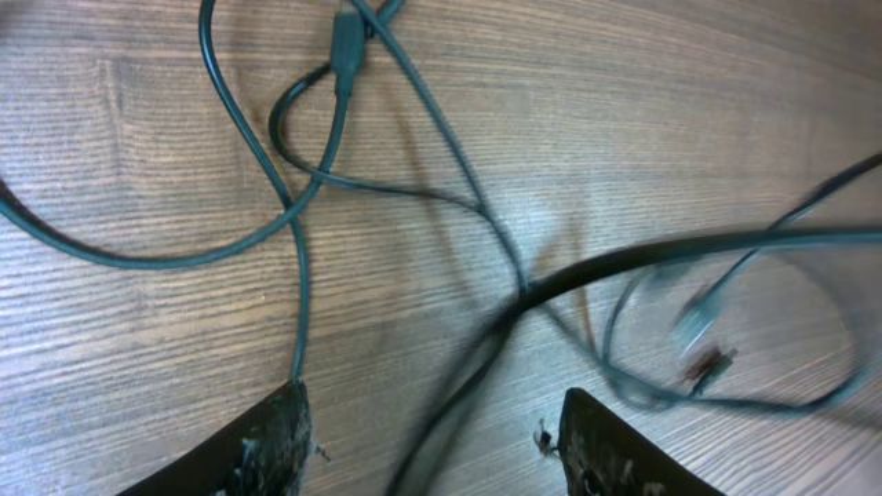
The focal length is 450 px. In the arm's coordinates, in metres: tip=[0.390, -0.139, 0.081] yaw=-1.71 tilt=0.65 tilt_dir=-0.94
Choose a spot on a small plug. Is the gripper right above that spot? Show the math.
Small plug: at (350, 39)
Going straight down, the gripper lands at: (325, 328)
Gap right in the image ≈ 0.008 m
Gap up in the image ≈ 0.115 m
Image right, in the arm's axes = (cos(yaw), sin(yaw)) = (cos(-1.71), sin(-1.71)) = (-0.139, -0.990)
Image up, in the arm's axes = (-sin(yaw), cos(yaw)) = (0.990, -0.139)
Move = gap right × image right + gap up × image up = 0.008 × (-0.139, -0.990) + 0.115 × (0.990, -0.139) = (0.113, -0.024) m
New position = tip + move = (0.390, -0.139) + (0.113, -0.024) = (0.503, -0.163) m
Length of the move = √(0.113² + (-0.024)²) = 0.116 m
Lined up (within 0.02 m)? 0.116 ≥ 0.02, so no
